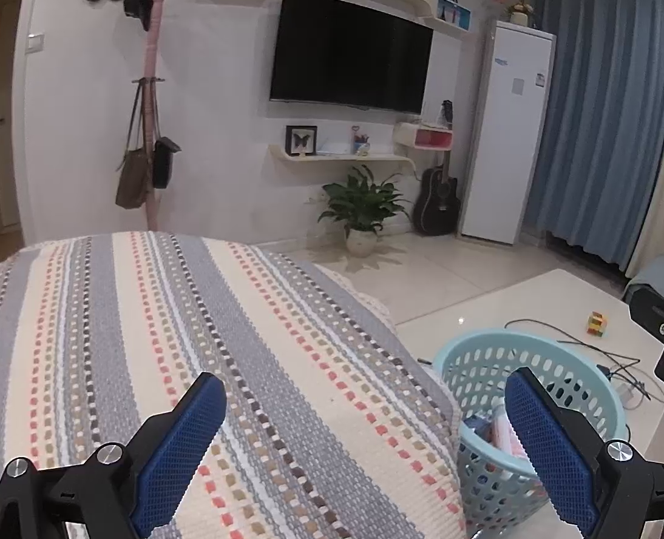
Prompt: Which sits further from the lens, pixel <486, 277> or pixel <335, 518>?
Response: Pixel <486, 277>.

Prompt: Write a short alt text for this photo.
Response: Living room seen between two gripper fingers

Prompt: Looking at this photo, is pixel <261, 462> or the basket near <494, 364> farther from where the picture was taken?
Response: The basket near <494, 364>, I'd say.

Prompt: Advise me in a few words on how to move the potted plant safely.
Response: Hold the pot, keep it upright

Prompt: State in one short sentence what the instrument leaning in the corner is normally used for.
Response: A guitar is normally used for playing music.

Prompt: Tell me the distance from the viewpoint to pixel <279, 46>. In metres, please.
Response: It's roughly 1.62 m from the lens.

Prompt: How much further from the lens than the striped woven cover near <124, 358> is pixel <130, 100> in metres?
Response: My estimate is 1.14 m.

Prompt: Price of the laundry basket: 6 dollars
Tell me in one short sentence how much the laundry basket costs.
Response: The laundry basket costs 6 dollars.

